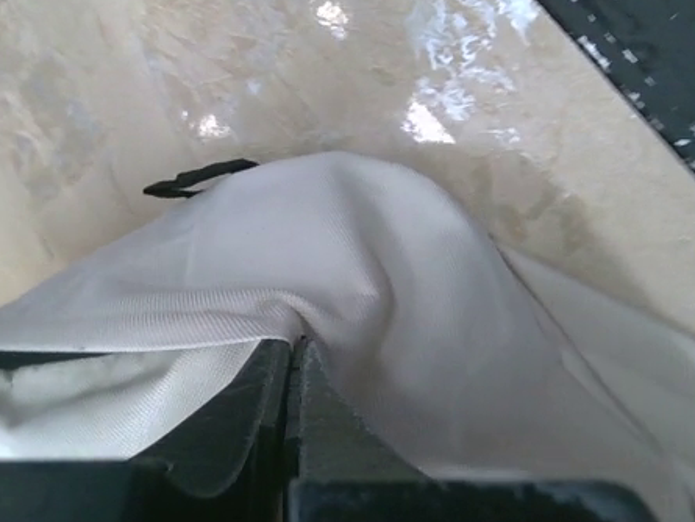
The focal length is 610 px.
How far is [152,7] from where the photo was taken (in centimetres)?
32.8

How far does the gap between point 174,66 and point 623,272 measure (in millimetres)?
250

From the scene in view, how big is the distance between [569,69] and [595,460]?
0.537 ft

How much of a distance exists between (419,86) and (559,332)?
0.13m

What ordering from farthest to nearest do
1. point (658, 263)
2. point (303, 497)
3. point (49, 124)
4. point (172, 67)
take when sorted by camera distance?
point (49, 124) > point (172, 67) > point (658, 263) > point (303, 497)

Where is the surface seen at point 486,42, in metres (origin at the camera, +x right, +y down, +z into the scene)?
(0.060, -0.095, 0.264)

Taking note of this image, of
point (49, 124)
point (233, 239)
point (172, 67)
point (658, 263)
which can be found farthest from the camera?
point (49, 124)

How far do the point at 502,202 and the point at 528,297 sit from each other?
4.4 cm

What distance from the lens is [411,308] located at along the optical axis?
0.23 m

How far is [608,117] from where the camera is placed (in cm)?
25.1

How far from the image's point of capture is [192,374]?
0.17m

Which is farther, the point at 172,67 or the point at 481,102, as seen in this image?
the point at 172,67

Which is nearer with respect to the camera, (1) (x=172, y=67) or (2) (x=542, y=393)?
(2) (x=542, y=393)

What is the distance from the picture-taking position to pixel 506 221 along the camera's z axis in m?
0.28

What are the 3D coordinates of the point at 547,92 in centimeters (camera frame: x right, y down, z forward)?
(8.5, -7.1, 25.8)

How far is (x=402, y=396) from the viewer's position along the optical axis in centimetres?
22.2

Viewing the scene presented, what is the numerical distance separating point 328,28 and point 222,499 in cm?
27.0

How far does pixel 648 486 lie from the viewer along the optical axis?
10.14 inches

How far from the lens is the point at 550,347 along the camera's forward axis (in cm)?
26.7

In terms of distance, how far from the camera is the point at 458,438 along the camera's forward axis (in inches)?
9.17

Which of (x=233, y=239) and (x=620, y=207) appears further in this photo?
(x=620, y=207)

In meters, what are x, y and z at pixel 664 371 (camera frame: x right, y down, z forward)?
(0.135, 0.047, 0.262)

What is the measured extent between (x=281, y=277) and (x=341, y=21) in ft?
0.47
